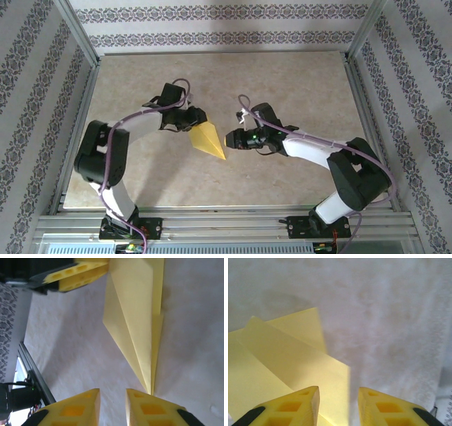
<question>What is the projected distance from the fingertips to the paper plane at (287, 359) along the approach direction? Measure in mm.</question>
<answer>44</answer>
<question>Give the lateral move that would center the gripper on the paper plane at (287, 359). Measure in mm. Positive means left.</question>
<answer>50</answer>
